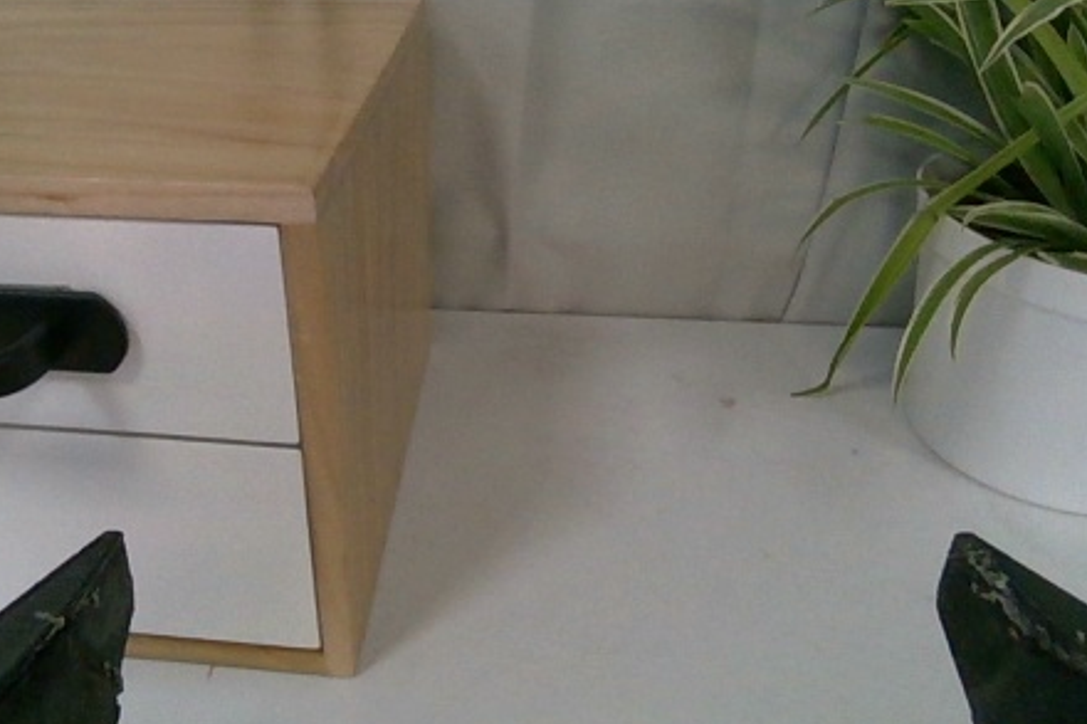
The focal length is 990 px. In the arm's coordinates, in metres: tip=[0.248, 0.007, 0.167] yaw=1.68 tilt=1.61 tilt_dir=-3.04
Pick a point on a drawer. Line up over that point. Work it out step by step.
Drawer: pixel (201, 312)
Spot straight below the gripper: below the image
Error right in the image ≈ -0.082 m
Error up in the image ≈ 0.192 m
Image right, in the arm's axes = (cos(yaw), sin(yaw)) = (cos(1.68), sin(1.68)) = (-0.109, 0.994)
Image up, in the arm's axes = (-sin(yaw), cos(yaw)) = (-0.994, -0.109)
Move = error right × image right + error up × image up = -0.082 × (-0.109, 0.994) + 0.192 × (-0.994, -0.109) = (-0.182, -0.102) m
Target = tip + move = (0.248, 0.007) + (-0.182, -0.102) = (0.066, -0.095) m
Length of the move = √((-0.182)² + (-0.102)²) = 0.209 m
Lined up already (within 0.02 m)? 0.209 ≥ 0.02, so no
